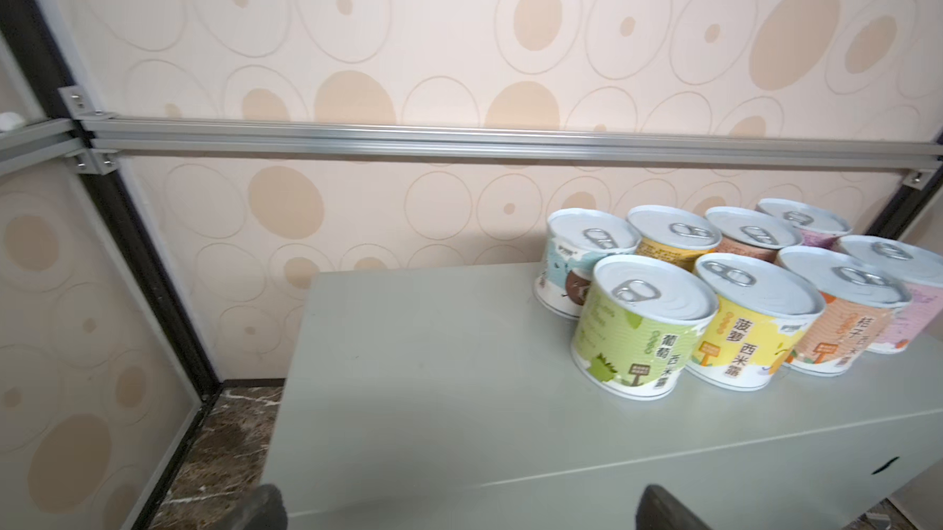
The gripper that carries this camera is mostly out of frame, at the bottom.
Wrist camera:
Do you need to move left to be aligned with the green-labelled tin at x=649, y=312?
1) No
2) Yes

1

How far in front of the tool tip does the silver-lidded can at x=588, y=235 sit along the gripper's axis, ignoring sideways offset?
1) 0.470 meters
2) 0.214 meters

2

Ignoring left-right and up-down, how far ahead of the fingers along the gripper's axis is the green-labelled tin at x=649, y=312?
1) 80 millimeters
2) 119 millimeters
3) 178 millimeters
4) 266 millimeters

2

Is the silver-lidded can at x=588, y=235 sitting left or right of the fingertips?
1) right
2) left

1

